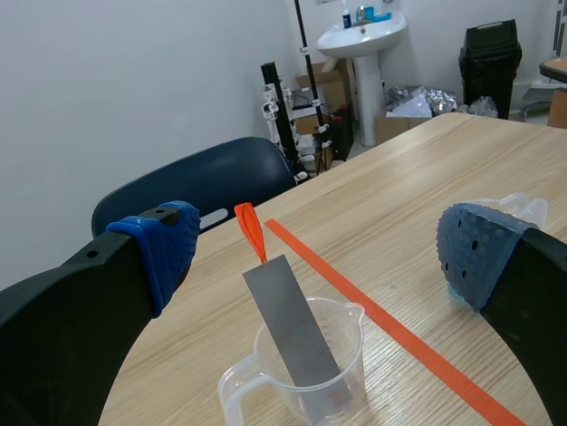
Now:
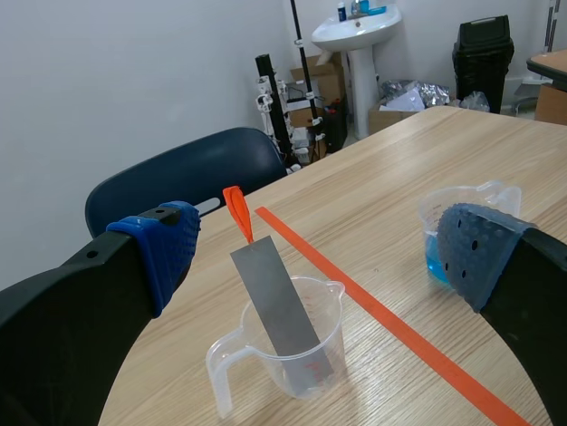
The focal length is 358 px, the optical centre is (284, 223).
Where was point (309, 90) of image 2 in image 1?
[315, 97]
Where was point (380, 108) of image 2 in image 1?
[387, 114]
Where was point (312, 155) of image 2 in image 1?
[319, 162]
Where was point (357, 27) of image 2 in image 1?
[362, 34]
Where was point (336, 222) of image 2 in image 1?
[349, 235]
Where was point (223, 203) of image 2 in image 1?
[231, 215]
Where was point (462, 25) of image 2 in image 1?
[468, 30]
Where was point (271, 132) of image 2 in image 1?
[277, 140]
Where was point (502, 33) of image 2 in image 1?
[509, 37]
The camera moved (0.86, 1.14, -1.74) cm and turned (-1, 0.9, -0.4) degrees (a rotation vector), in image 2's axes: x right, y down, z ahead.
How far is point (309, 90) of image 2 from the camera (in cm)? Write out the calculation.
Match in image 1: (315, 97)
Lens distortion: small
Corrected for the turn = (315, 97) rotated by (1, -0.9, 0.4) degrees = (310, 90)
Shift in x = 310 - 309 = 1 px, too small to triangulate
Depth by eye: about 182.7 cm
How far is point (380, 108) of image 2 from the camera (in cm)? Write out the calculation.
Match in image 1: (387, 114)
Lens distortion: small
Corrected for the turn = (387, 114) rotated by (1, -0.9, 0.4) degrees = (382, 108)
Shift in x = 382 - 380 = 2 px, too small to triangulate
Depth by eye: about 232.3 cm
